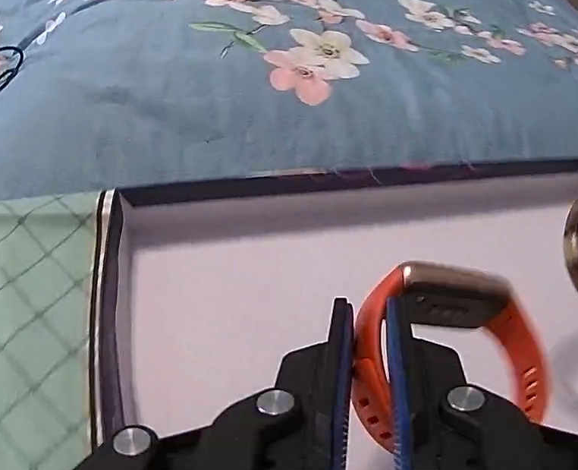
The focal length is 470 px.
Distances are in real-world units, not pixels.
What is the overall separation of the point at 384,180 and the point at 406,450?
18.8 centimetres

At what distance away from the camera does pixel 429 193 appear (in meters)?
0.256

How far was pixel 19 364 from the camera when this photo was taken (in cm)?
18.4

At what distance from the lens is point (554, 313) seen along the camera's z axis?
8.72 inches

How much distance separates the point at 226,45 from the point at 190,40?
0.038 m

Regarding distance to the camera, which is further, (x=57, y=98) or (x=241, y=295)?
(x=57, y=98)

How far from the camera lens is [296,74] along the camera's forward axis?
444mm

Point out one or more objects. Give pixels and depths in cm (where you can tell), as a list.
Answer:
- orange watch band [528,354]
- bed [224,5]: 50.9 cm
- green checked cloth [11,308]: 20.2 cm
- open shallow box [224,262]: 23.2 cm

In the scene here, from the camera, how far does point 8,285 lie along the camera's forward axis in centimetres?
20.9

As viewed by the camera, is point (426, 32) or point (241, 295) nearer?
point (241, 295)

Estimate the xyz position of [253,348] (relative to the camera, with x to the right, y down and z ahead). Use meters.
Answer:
(-0.016, 0.050, 0.203)

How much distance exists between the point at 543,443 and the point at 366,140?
0.384m

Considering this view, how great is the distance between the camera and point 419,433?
0.076m

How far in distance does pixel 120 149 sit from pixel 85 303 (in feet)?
0.673

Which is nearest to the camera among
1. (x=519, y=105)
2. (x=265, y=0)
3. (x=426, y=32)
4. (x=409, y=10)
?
(x=519, y=105)

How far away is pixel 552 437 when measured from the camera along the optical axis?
0.223ft

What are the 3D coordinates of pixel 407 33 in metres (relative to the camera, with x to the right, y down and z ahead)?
(0.167, -0.293, 0.618)

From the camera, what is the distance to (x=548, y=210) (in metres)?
0.273
